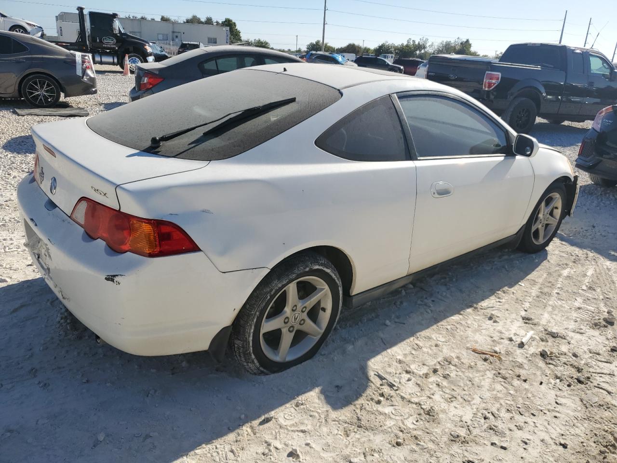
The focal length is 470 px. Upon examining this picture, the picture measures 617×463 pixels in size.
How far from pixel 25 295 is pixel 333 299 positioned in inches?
82.5

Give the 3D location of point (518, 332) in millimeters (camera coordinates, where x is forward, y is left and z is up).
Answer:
(3264, -1455, -697)

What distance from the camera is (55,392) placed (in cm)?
240

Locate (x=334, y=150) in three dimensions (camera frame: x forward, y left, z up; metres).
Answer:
(2.59, -0.14, 0.45)

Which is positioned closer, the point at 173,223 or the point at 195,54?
the point at 173,223

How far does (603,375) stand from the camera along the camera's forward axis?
288 centimetres

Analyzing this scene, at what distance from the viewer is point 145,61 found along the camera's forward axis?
2072 centimetres

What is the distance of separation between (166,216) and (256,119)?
0.86 m

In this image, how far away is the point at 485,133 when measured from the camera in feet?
11.8

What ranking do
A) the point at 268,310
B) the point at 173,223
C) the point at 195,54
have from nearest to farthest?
1. the point at 173,223
2. the point at 268,310
3. the point at 195,54

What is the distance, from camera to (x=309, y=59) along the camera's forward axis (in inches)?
1005

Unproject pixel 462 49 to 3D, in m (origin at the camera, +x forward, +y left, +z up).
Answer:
(73.56, -24.13, 28.43)

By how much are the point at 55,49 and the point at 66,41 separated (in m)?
14.8

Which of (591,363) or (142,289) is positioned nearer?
(142,289)

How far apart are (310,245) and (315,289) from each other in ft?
1.15

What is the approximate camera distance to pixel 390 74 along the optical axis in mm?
3352

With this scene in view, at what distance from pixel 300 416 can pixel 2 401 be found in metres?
1.46

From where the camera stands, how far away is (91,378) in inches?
99.2

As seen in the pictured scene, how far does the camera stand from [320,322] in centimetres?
276

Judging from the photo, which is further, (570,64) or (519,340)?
(570,64)

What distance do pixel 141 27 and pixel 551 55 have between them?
49.3m

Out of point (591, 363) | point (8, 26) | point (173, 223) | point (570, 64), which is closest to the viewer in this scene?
point (173, 223)

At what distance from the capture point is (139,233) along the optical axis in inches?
77.4
